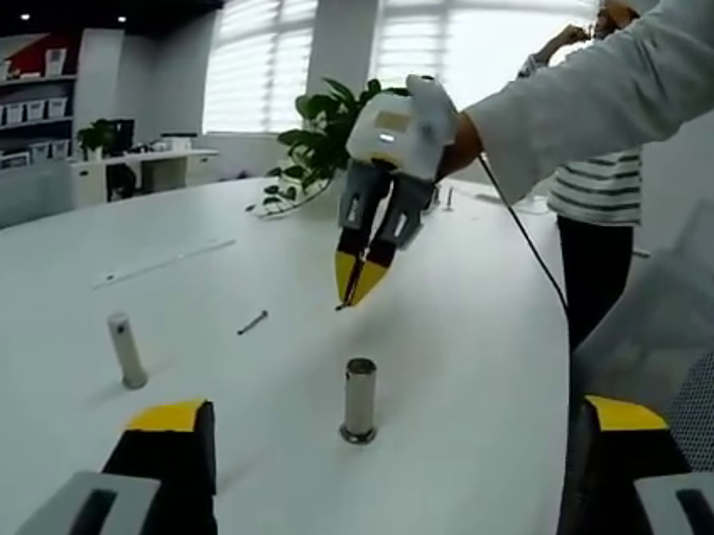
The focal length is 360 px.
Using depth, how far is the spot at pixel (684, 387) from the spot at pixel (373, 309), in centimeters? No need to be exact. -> They're about 35 centimeters apart.
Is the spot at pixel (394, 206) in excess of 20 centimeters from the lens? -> yes
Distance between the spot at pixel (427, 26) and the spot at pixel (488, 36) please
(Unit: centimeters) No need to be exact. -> ~49 centimeters
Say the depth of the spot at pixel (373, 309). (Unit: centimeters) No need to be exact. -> Estimated at 44 centimeters.
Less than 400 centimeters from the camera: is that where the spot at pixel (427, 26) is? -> yes
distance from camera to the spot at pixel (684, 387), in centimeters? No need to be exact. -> About 18 centimeters.
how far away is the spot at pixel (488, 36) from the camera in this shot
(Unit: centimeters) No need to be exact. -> Approximately 202 centimeters.
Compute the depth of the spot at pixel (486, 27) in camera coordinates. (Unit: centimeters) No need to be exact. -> Roughly 201 centimeters.
